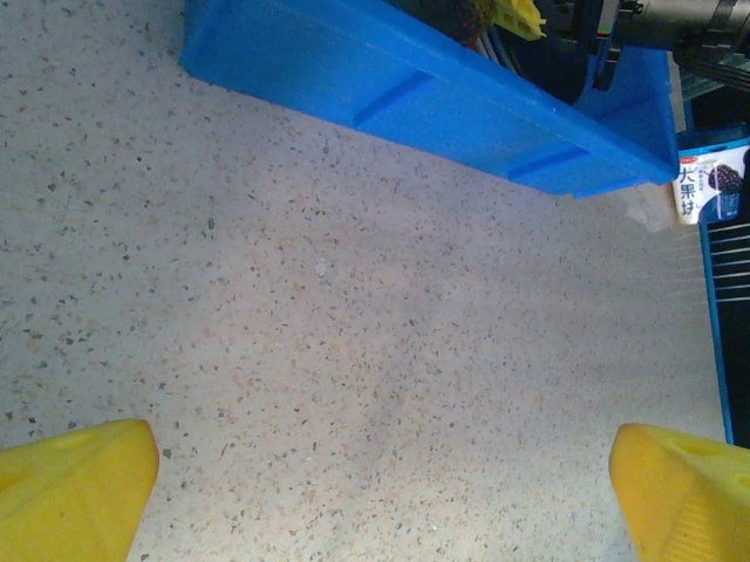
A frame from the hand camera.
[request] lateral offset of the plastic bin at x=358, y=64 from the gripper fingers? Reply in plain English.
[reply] Measured sideways from the fingers, the position of the plastic bin is 1.2 cm to the left.
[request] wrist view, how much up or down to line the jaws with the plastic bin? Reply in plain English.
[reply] The TCP, moving up or down in the tool frame to center on the plastic bin, needs to go 6.6 cm up.
